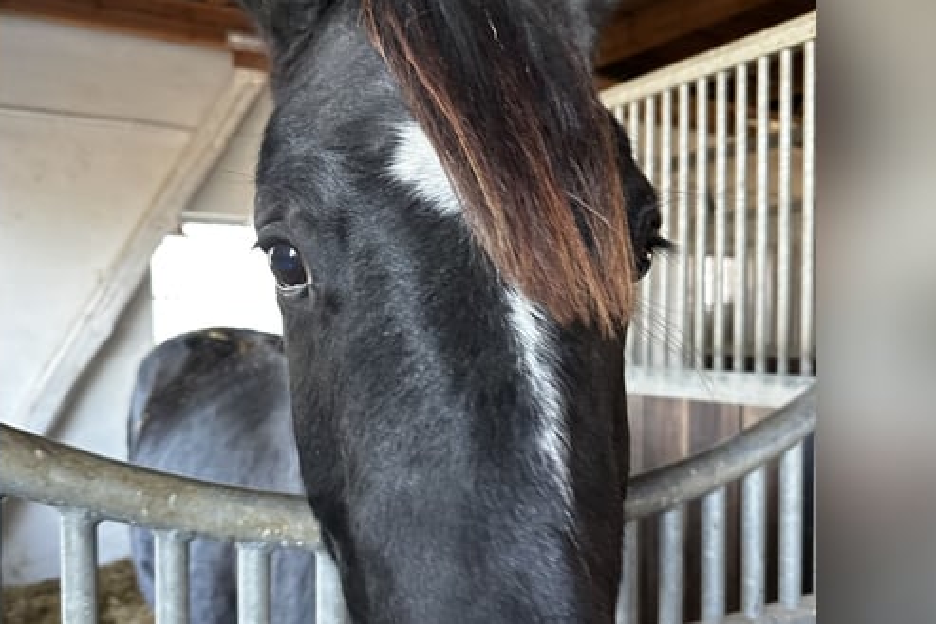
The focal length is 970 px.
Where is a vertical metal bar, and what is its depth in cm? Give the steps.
Position in the image: (805, 207)
Edges: (805, 370), (813, 40)
Span in pixels = sqrt((813 - 805)^2 + (370 - 40)^2) = 330 px
Physical span: about 74.0 cm
Depth = focal length * physical span / span in pixels = 970 * 74.0 / 330 = 217.5 cm
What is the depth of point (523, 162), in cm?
79.6
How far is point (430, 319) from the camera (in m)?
0.77
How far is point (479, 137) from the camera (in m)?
0.80
